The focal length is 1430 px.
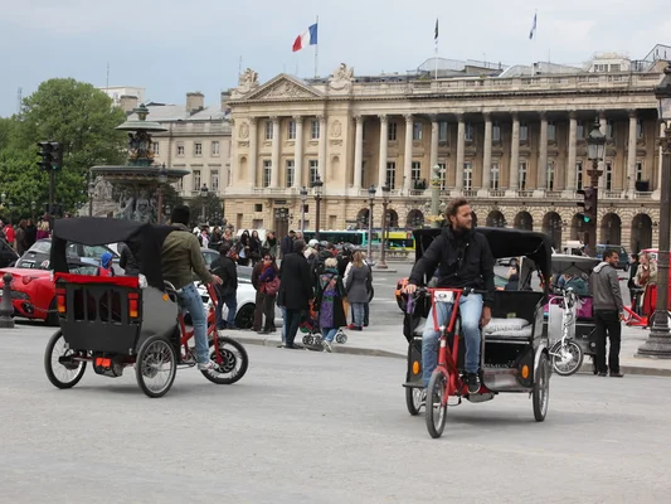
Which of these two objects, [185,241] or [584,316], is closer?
[185,241]

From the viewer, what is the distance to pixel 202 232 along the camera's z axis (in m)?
53.7

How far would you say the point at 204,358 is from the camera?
1547cm

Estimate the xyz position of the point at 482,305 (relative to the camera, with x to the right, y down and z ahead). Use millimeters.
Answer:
(1320, 480, 12812)

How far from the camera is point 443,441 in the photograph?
1193 centimetres

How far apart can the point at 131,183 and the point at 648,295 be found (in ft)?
102

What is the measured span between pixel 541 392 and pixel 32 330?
1387 cm

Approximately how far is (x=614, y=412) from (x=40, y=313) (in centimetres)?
1462

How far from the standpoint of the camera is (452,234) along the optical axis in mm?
12850

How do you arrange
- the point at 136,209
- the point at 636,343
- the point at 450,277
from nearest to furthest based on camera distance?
1. the point at 450,277
2. the point at 636,343
3. the point at 136,209

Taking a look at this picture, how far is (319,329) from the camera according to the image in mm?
25983

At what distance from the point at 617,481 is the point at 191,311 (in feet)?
20.0

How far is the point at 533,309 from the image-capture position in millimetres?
13878

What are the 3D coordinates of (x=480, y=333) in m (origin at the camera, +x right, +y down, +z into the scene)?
(1.30, 0.73, 12.81)

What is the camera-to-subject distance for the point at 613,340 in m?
21.1

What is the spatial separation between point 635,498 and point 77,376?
7.46 metres

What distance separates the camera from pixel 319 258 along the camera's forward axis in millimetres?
33655

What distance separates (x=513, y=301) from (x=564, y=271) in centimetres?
1437

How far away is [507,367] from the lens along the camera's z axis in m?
13.5

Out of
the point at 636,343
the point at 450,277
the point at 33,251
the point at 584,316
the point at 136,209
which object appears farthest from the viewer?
the point at 136,209

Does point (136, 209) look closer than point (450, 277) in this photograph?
No

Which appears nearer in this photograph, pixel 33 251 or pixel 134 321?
pixel 134 321

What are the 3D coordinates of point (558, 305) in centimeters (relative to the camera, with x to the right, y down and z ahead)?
(340, 82, 2185)
